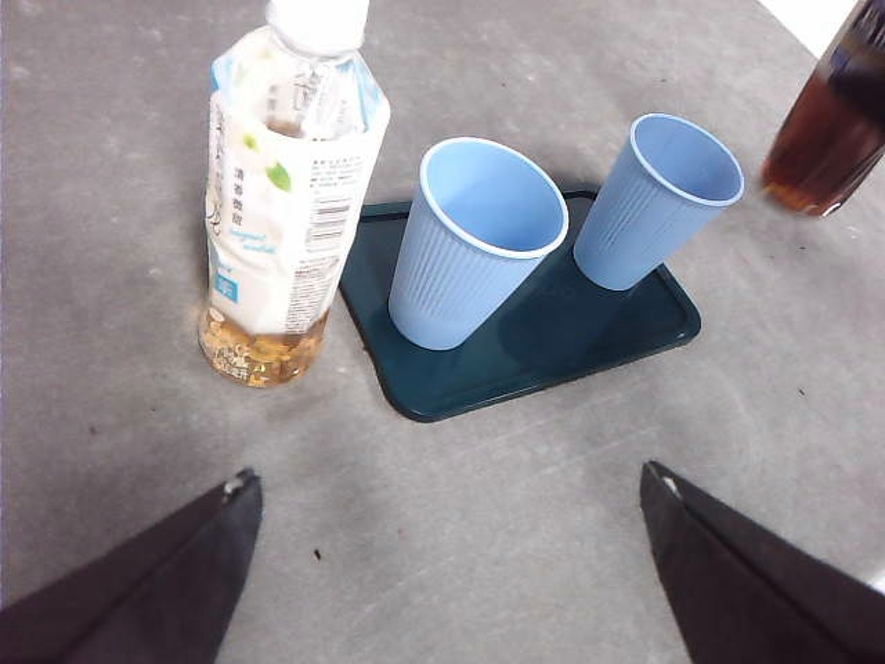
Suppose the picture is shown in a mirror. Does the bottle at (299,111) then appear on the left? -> no
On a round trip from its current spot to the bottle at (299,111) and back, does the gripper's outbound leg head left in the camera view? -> yes
